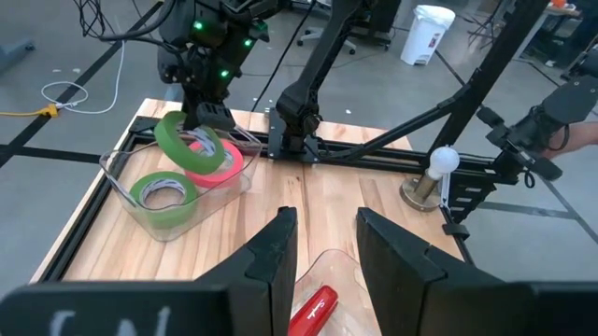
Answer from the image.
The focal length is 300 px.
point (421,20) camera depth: 3.33 m
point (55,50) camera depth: 2.47 m
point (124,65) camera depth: 2.49 m
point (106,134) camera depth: 1.90 m
